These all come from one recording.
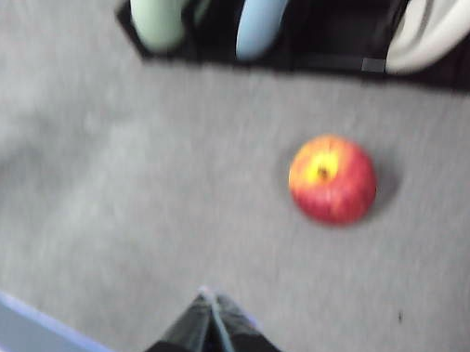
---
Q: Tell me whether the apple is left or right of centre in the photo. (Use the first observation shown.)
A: right
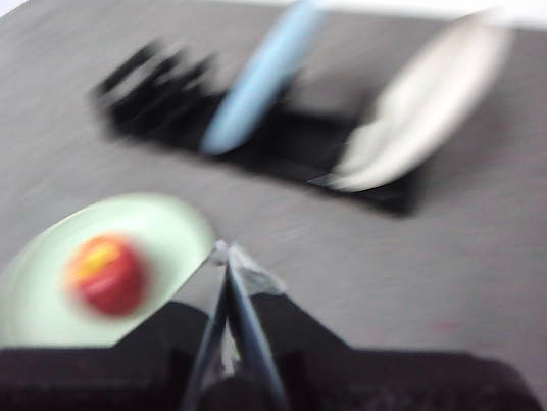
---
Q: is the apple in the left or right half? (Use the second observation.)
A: left
